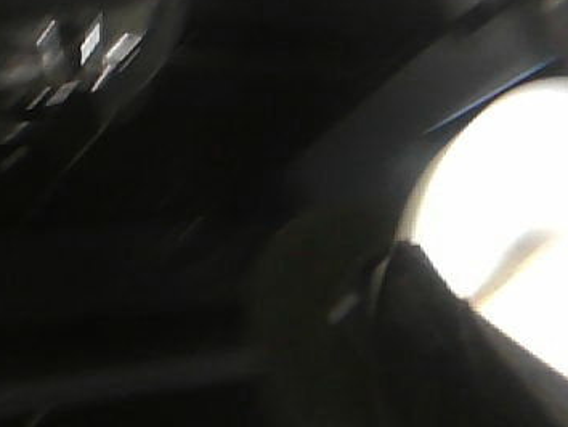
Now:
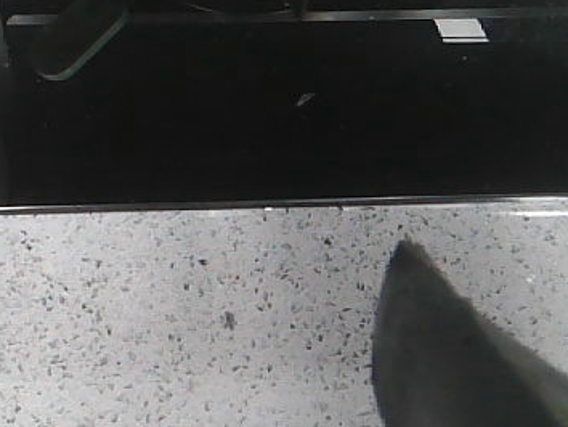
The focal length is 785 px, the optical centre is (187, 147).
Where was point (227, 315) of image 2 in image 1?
out of view
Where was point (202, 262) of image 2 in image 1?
out of view
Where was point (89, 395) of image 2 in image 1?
out of view
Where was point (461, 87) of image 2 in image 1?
[194, 396]
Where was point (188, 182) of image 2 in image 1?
out of view
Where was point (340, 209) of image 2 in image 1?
out of view
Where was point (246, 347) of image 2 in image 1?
out of view
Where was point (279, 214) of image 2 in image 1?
out of view
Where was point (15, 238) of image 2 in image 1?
out of view
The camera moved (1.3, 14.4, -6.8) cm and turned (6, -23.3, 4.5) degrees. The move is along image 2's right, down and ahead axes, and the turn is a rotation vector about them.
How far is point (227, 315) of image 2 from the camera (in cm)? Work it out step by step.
In image 1: out of view, so can't triangulate
Estimated depth ≈ 27.6 cm
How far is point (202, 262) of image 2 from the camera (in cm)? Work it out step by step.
In image 1: out of view, so can't triangulate
Estimated depth ≈ 28.6 cm
